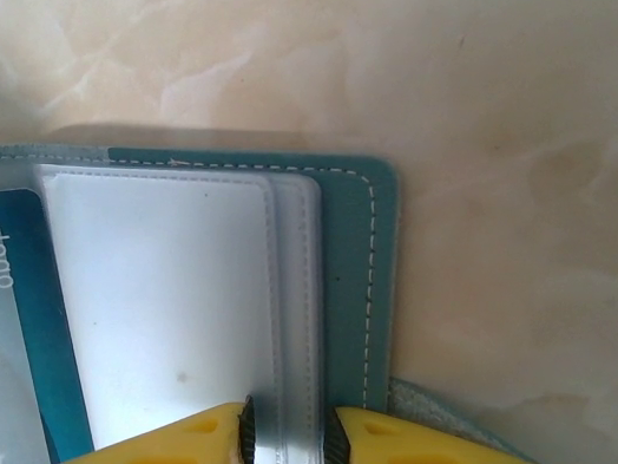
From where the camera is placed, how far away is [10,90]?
0.341 feet

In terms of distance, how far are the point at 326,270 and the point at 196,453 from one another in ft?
0.118

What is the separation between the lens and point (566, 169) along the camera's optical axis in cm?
6.7

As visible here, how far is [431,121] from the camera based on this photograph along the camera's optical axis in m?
0.072

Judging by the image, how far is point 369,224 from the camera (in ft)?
0.254

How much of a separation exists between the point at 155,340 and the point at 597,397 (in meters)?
0.084

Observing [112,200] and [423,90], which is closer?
[423,90]

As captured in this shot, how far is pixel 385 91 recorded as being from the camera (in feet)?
0.241

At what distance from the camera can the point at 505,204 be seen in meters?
0.071

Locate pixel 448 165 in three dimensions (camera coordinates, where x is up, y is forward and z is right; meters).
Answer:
(0.010, 0.073, 0.022)

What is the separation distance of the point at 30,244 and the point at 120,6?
5.4 centimetres

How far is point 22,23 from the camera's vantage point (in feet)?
0.318

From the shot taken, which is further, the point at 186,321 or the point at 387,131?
the point at 186,321

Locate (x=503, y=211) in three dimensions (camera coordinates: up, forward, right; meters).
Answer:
(0.003, 0.072, 0.029)

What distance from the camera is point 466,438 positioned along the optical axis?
8.2 centimetres

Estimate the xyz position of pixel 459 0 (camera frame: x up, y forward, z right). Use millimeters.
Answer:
(32, 66, 21)

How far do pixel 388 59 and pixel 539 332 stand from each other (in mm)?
49

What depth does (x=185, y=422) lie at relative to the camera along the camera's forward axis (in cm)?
7.7

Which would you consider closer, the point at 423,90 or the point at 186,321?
the point at 423,90

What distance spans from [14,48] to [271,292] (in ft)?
0.258
